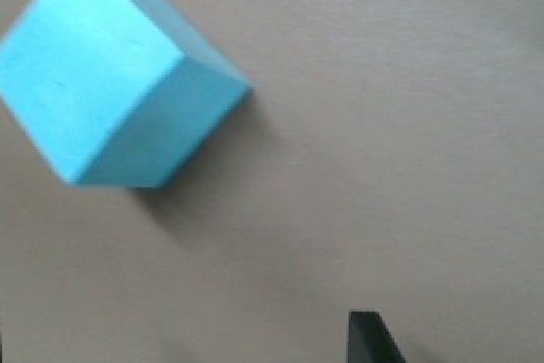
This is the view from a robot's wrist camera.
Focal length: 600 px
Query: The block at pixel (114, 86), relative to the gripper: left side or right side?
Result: Left
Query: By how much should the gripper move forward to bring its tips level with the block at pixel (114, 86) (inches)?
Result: 1.6 inches
